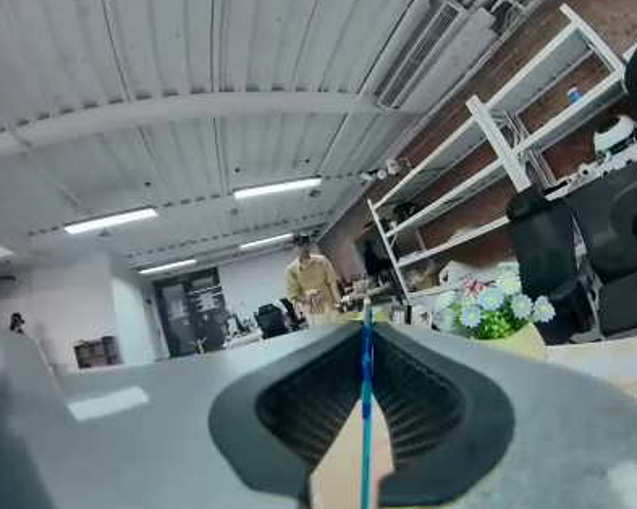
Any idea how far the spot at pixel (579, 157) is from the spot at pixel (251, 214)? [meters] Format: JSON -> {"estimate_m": 4.82}
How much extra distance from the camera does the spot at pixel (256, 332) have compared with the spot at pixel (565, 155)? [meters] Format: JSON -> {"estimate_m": 2.78}
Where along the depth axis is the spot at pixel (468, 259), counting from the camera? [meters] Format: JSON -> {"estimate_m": 2.43}
